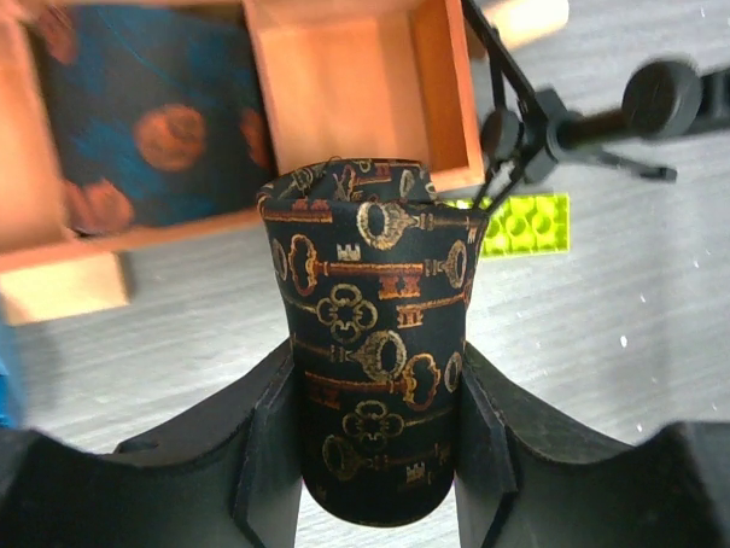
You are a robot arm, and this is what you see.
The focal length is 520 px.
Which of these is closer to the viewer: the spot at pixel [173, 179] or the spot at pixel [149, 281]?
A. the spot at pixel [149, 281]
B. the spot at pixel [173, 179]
B
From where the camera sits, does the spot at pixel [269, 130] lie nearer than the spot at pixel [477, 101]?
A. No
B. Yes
B
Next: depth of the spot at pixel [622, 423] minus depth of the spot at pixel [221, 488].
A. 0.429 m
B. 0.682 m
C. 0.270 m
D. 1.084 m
C
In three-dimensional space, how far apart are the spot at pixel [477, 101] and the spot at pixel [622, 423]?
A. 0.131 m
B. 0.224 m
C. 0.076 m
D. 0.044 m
B
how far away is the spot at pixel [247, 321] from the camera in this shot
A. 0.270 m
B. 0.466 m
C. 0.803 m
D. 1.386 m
A
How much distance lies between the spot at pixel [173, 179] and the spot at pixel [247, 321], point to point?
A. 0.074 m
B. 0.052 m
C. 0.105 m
C
